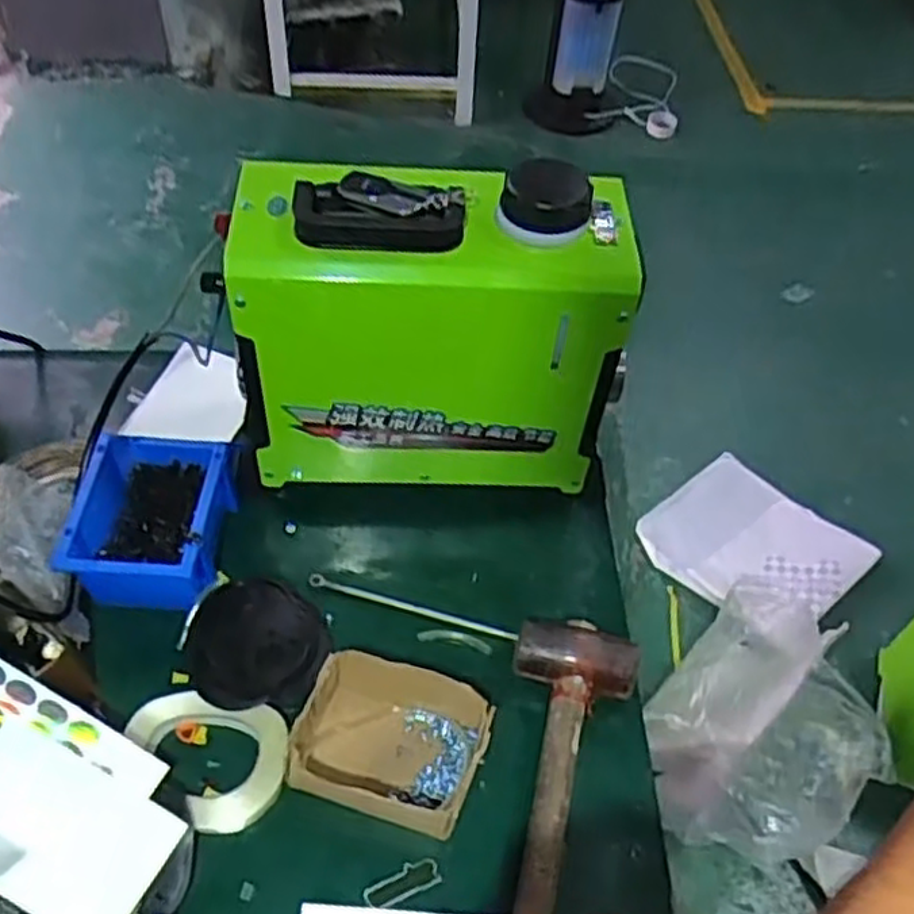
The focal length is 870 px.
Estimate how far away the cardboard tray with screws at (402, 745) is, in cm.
66.8
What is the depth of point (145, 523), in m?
0.731
